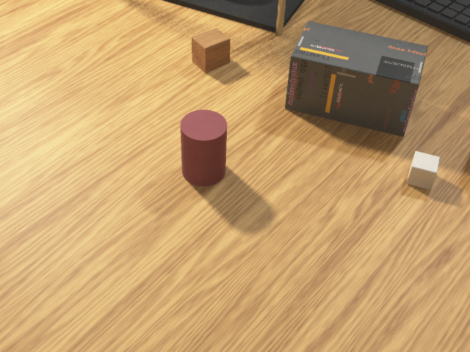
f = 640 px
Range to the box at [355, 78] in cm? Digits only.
64.0
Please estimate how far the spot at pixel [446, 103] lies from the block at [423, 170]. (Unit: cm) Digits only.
14.2
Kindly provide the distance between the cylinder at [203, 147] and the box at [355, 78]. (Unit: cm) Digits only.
17.6
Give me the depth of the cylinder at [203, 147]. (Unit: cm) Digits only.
57.6
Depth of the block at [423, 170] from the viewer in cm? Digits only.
60.5
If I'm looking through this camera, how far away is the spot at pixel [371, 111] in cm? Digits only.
66.2
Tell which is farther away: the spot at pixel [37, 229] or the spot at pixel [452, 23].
spot at pixel [452, 23]
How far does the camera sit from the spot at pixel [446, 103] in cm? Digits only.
71.2
